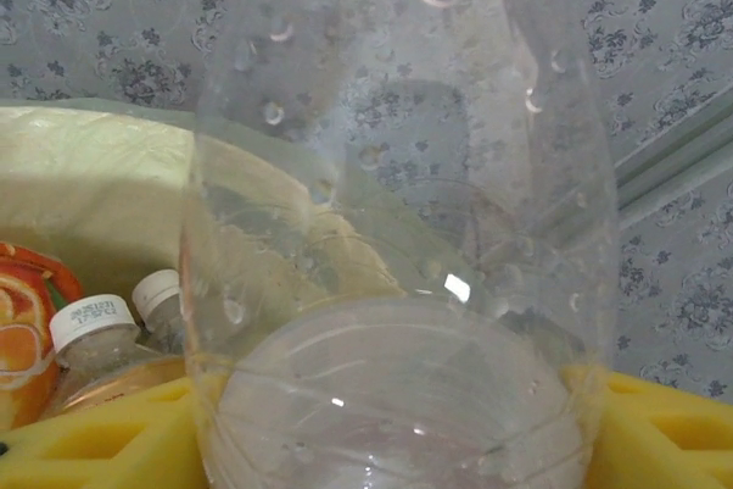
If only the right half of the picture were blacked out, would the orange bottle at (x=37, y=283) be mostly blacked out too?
No
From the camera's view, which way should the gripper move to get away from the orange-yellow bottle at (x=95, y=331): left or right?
Right
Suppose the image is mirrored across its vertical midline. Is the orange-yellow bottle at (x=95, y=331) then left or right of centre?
Right
